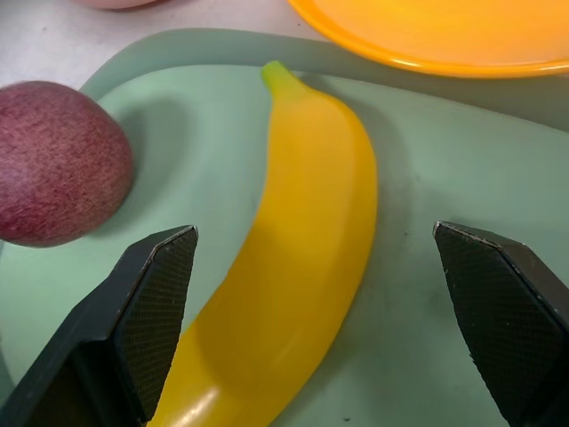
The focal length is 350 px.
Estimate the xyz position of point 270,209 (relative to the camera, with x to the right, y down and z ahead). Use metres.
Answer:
(-0.003, -0.001, 0.111)

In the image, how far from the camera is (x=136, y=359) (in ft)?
0.205

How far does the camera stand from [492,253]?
74 millimetres

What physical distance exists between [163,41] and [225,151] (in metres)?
0.085

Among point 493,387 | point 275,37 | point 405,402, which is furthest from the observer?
point 275,37

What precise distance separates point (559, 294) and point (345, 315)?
59 millimetres

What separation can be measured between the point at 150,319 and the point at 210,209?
0.073 metres

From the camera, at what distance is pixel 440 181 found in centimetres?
11.2

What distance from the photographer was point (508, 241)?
0.248ft

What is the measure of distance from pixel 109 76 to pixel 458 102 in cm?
17.1

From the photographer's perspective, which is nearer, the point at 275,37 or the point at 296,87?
the point at 296,87

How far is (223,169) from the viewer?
0.142 m

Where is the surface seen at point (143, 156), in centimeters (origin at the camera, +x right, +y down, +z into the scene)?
(-6.2, -2.6, 15.8)

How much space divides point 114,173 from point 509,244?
0.134m

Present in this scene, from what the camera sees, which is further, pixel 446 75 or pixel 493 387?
pixel 446 75

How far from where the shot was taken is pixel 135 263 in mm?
71

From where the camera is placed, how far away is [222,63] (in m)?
0.165

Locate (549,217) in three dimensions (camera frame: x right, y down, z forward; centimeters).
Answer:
(7.7, 0.1, 9.9)

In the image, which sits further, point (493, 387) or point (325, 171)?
point (325, 171)

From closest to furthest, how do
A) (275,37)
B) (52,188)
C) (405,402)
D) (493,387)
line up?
(493,387)
(405,402)
(52,188)
(275,37)

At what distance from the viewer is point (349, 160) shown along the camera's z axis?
0.106 metres

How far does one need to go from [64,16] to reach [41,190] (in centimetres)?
17.1

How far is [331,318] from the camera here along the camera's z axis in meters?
0.098
